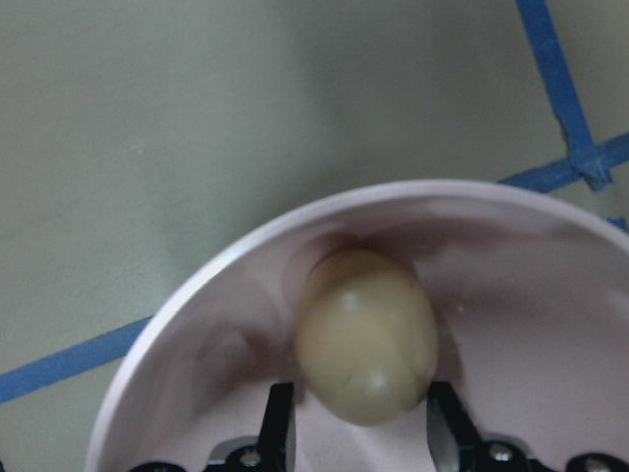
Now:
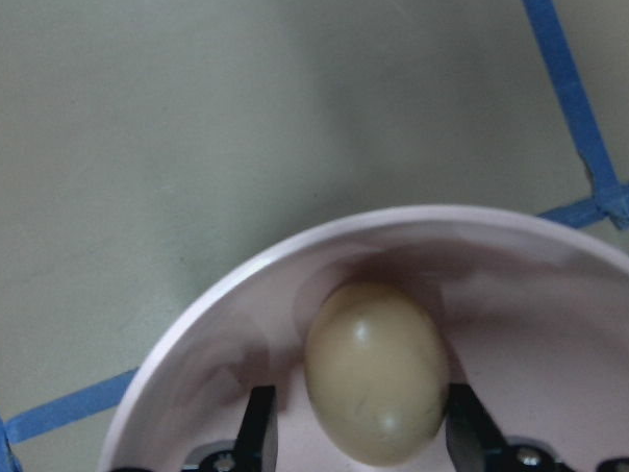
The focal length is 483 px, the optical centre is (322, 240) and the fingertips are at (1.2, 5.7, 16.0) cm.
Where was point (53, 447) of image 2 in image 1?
[25, 412]
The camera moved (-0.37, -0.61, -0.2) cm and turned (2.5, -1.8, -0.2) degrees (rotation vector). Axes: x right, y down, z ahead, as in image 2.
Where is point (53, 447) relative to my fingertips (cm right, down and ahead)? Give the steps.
Match in image 1: (25, 412)
Lens distortion: small
Without the rotation = (25, 412) rotated by (-2.5, 1.8, 0.2) degrees = (40, 432)
Shift in y = 432 − 447 = -15 px
Pixels from centre = 432 − 240 = 192 px
Depth = (focal length × move down − pixels from centre × move ahead) ÷ shift = (483 × (-0.61) − 192 × (-0.2)) ÷ (-15) = (-294.63 − (-38.4)) ÷ (-15) = -256.23 ÷ (-15) = 17.1 cm
Right of the camera = (x − centre x) × depth ÷ focal length = (53 − 322) × 17.1 ÷ 483 = -9.5 cm
Down from the camera = (y − centre y) × depth ÷ focal length = (447 − 240) × 17.1 ÷ 483 = 7.3 cm
From the fingertips = (right, down, depth) − fingertips = (-9.5, 7.3, 17.1) − (1.2, 5.7, 16.0) = (-10.7, 1.6, 1.1) cm
Would the fingertips close on that exact spot? no
